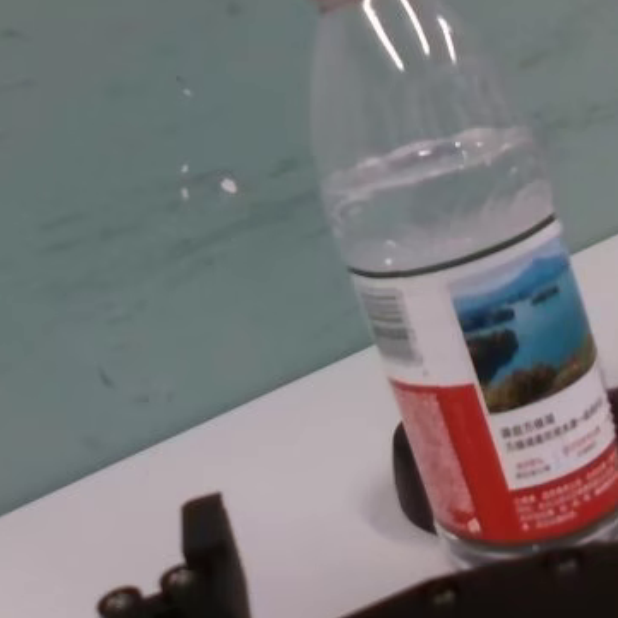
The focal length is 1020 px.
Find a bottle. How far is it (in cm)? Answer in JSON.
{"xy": [437, 197], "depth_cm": 28.6}
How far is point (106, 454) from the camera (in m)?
0.58
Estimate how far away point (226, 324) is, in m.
0.60
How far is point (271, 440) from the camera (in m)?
0.54
